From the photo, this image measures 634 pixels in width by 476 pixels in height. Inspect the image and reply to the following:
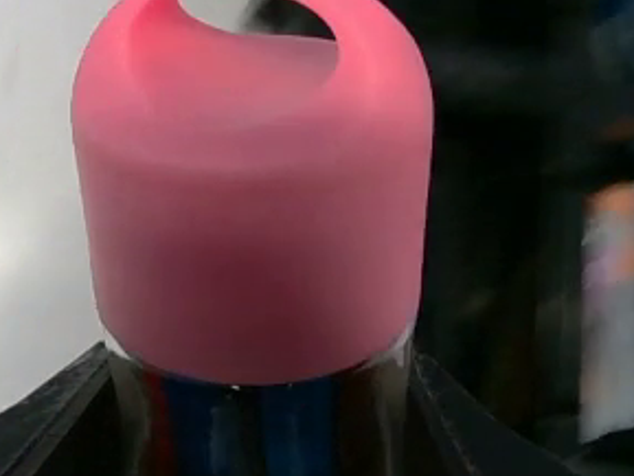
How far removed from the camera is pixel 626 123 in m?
0.361

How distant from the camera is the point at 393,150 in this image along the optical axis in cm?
9.5

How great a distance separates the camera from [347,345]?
0.329 ft

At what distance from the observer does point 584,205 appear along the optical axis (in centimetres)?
35.1

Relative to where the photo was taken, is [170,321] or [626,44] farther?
[626,44]

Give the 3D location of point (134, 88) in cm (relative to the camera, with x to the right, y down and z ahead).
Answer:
(-2.0, -1.6, 9.6)

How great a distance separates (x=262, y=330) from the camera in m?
0.096

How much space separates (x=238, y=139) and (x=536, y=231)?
0.271m

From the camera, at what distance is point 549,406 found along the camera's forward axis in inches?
13.18

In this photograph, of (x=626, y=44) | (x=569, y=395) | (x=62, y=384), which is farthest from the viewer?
(x=626, y=44)

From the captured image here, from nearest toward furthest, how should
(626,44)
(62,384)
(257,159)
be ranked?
(257,159) < (62,384) < (626,44)

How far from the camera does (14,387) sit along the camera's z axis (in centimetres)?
34.1

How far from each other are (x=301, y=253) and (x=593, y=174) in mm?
368

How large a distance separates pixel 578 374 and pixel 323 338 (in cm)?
26.7

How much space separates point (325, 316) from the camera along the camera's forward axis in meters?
0.098

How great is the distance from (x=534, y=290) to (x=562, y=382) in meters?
0.038

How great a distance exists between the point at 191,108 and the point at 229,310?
0.022 metres

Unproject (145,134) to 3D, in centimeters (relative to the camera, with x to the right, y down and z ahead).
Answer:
(-1.8, -1.1, 9.3)

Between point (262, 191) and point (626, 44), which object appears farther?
point (626, 44)

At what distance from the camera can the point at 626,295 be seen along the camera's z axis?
425 millimetres

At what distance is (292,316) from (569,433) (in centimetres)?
27.0

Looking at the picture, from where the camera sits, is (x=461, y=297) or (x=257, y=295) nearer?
(x=257, y=295)

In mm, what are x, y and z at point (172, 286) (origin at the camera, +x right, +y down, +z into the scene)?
(-16, 5, 97)
